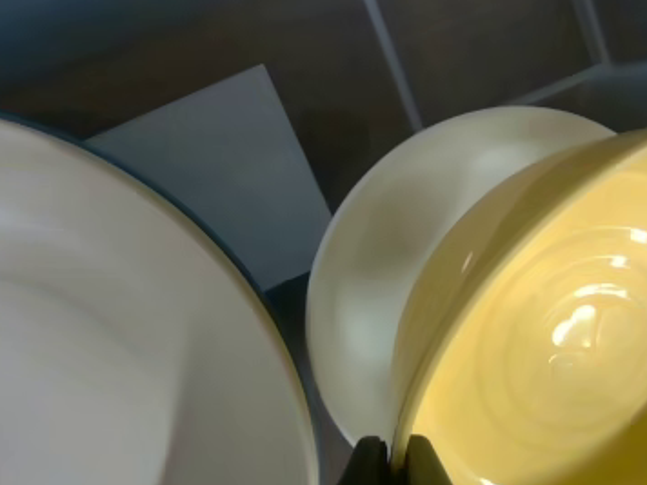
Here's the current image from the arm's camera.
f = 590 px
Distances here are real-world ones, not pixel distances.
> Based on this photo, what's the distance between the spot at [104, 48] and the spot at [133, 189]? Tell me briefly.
roughly 8.1 cm
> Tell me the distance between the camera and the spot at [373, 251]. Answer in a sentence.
It's roughly 18.9 cm from the lens.
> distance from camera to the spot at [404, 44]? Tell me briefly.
Approximately 20.9 cm.
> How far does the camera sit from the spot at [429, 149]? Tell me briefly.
About 18.3 cm from the camera.
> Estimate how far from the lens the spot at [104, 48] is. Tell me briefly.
Approximately 20.8 cm.
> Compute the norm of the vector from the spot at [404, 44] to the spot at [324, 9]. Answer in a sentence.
They're about 3.0 cm apart.
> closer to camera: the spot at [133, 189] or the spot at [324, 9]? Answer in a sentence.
That's the spot at [133, 189].
